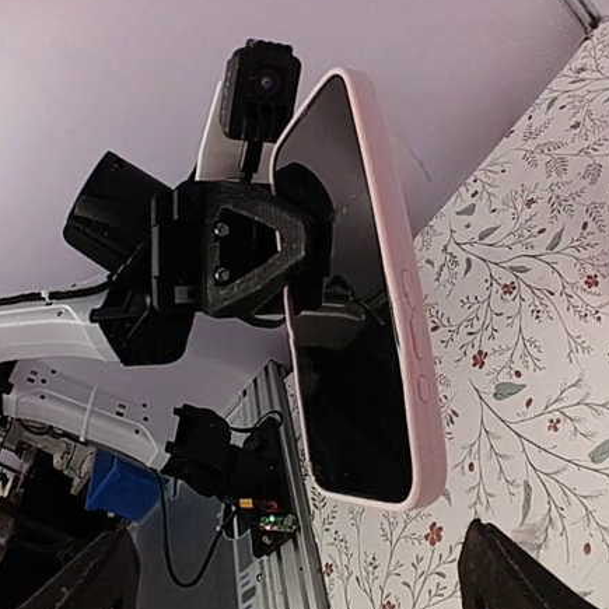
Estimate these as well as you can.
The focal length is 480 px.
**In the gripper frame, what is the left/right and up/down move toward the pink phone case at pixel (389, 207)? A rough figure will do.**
Right by 1 inch, then up by 2 inches

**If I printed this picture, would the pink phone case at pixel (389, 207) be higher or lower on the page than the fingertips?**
Higher

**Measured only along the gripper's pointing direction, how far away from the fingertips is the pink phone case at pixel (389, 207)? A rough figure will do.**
~3 inches

